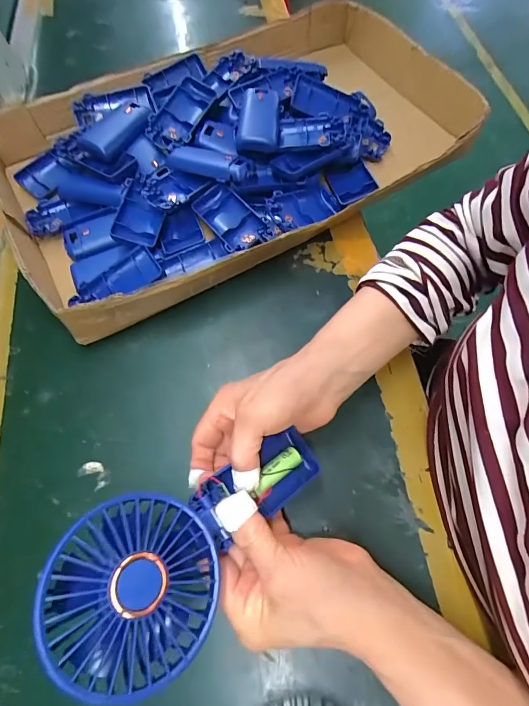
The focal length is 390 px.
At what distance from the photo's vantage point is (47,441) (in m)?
0.34

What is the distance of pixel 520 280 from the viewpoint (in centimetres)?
22.8

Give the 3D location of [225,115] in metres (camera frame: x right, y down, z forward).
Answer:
(-0.048, -0.296, 0.464)

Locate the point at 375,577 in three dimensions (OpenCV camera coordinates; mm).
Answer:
(66, 133, 237)

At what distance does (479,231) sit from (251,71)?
36.4 centimetres

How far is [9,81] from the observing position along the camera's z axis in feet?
1.69

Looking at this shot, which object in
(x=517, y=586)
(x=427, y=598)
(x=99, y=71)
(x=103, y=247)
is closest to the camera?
(x=517, y=586)

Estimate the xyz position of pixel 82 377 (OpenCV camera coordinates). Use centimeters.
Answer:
(-16.7, 2.1, 36.3)

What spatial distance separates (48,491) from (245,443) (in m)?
0.19

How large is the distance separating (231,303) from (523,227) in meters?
0.25

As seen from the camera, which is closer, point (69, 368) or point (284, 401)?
point (284, 401)

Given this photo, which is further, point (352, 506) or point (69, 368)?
point (69, 368)

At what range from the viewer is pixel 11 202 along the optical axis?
40.9cm

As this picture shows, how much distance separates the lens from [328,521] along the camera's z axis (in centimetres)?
31.2

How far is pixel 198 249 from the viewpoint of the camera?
40.5 centimetres

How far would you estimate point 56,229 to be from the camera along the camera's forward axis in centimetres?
42.4

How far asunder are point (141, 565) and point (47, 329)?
0.870 feet

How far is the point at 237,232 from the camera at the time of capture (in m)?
0.40

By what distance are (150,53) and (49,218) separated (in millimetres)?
664

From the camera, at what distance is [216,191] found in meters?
0.41

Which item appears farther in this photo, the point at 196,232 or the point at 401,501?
the point at 196,232

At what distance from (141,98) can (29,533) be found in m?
0.49

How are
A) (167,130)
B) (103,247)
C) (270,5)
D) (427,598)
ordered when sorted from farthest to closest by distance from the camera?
(270,5) → (167,130) → (103,247) → (427,598)
